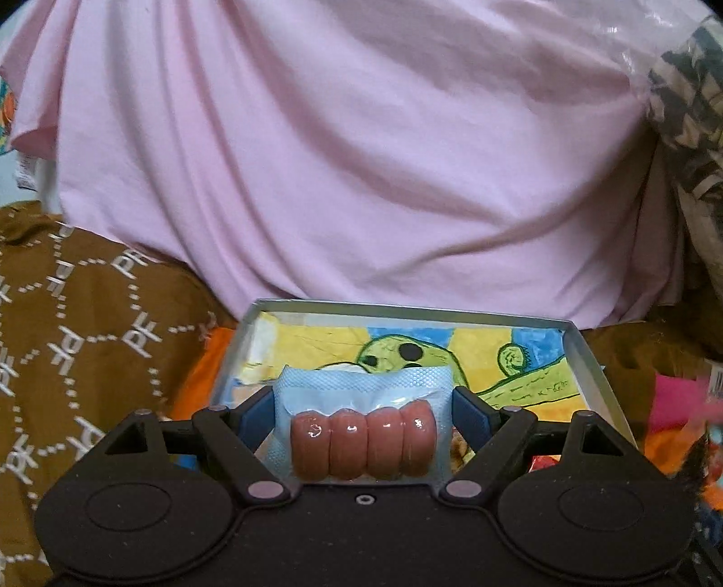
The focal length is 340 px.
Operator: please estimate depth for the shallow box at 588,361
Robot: 11.8 inches
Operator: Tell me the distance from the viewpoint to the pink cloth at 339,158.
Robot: 12.0 inches
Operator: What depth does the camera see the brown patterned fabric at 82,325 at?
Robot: 7.6 inches
